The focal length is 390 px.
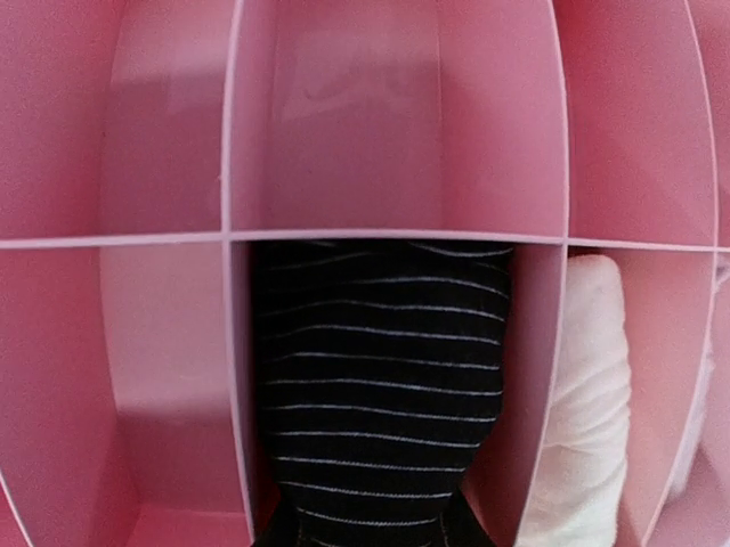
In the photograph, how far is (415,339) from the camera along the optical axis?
0.066 m

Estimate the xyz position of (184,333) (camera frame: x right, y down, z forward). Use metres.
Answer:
(-0.058, 0.020, 0.113)

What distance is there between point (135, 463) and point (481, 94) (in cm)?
16.8

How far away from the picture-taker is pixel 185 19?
0.346ft

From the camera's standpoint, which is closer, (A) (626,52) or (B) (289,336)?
(B) (289,336)

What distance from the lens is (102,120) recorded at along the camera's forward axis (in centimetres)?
10.3

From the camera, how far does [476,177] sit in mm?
100

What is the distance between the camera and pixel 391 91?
0.115m

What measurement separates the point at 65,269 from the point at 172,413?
0.059 metres

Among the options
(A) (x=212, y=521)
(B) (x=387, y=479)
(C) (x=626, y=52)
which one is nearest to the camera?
(B) (x=387, y=479)

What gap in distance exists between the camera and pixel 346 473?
0.061 m

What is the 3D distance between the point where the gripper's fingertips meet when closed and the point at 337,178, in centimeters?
8.4

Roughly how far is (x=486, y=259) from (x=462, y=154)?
0.044 meters

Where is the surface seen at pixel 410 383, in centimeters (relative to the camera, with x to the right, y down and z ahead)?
(0.7, 1.9, 6.4)

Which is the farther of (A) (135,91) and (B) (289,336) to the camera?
(A) (135,91)

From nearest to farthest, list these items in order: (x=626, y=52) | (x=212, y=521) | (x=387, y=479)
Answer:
(x=387, y=479) → (x=626, y=52) → (x=212, y=521)

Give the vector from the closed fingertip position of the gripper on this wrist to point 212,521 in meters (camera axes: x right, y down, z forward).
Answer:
(-0.059, 0.041, 0.023)

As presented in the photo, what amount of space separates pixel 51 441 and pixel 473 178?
140 millimetres

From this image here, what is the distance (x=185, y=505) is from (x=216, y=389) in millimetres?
55

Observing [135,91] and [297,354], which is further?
[135,91]

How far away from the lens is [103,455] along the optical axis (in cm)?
10.0

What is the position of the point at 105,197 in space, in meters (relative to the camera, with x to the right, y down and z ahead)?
(-0.086, -0.024, 0.107)

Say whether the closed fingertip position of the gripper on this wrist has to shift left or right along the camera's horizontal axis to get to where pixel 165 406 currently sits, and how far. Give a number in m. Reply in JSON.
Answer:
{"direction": "left", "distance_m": 0.069}

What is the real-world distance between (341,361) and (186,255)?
71 millimetres

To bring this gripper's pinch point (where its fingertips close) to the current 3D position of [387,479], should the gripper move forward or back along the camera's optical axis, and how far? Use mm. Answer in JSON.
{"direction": "back", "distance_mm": 31}

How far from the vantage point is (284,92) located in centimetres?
11.1

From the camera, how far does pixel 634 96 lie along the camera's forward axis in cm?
9.7
